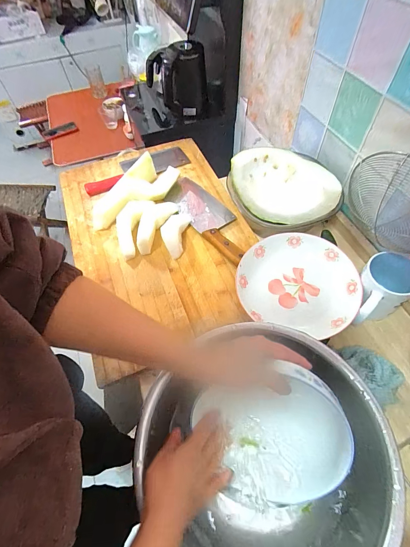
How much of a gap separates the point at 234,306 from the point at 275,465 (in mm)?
231

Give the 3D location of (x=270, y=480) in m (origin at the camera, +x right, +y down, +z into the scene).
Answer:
(0.082, 0.261, 0.353)

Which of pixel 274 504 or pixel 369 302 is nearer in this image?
pixel 274 504

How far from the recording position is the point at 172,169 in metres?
0.63

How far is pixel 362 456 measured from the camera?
13.74 inches

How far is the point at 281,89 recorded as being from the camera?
683 mm

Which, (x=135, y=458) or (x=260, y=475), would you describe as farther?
(x=260, y=475)

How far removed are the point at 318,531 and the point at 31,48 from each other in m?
2.39

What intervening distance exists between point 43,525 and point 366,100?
2.056ft

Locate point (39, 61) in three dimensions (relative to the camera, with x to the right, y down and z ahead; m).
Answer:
(-0.972, -1.245, 1.651)

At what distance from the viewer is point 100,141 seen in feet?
4.47

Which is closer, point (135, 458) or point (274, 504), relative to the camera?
point (135, 458)

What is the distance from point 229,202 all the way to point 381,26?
359 millimetres

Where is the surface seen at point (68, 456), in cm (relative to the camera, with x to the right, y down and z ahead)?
(-8.4, 11.2, 17.3)

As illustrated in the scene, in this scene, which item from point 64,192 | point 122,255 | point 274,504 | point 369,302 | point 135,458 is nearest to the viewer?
point 135,458

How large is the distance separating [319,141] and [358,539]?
0.64m

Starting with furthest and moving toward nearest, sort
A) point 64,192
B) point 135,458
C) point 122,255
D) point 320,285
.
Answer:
point 64,192
point 122,255
point 320,285
point 135,458

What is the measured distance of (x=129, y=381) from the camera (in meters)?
1.06

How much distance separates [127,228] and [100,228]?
0.202 ft

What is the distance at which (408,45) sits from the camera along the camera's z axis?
0.37 metres

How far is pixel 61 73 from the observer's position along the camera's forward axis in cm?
168.9

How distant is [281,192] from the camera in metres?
0.61

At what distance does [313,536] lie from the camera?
32.6 centimetres
